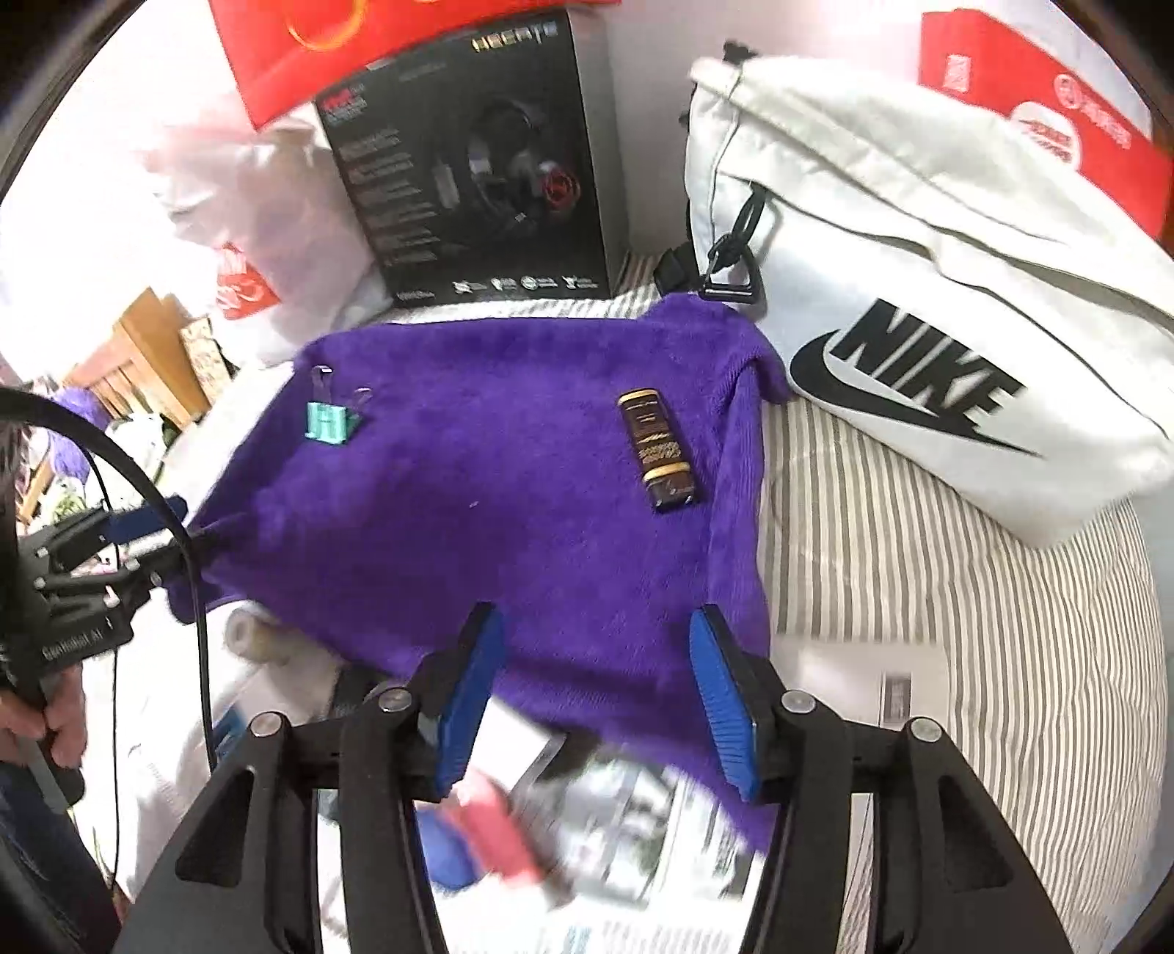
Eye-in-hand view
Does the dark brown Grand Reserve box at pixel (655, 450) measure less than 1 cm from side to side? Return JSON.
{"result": false}
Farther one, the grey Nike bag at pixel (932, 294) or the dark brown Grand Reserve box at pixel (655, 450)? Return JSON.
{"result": "dark brown Grand Reserve box"}
